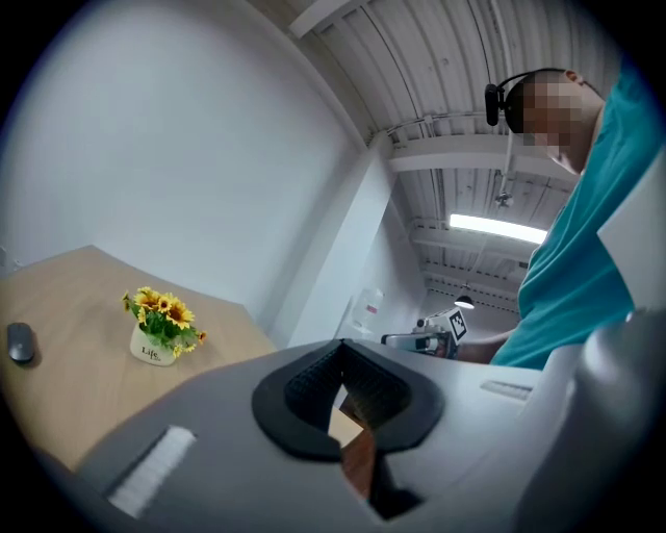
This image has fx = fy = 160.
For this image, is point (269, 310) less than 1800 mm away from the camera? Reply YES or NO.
YES
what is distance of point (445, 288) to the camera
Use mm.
Looks like 4641 mm.
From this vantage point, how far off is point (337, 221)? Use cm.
The camera is 126.1 cm from point (337, 221).
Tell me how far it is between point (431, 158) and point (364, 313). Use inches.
Around 68.4 in, point to point.
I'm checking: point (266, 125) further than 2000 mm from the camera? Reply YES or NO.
NO
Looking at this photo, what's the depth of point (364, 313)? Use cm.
About 158.3 cm from the camera.
